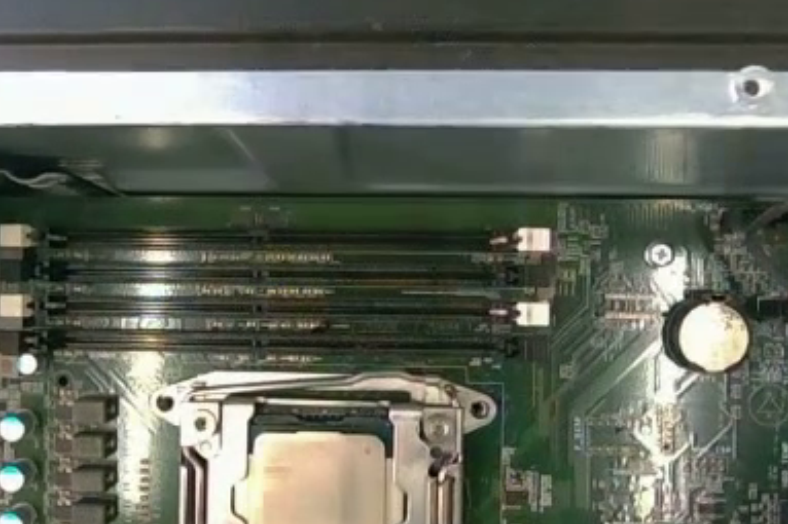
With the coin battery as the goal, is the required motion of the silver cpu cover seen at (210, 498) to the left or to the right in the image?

right

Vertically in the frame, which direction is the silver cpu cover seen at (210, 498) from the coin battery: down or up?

down

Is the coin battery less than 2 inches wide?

Yes.

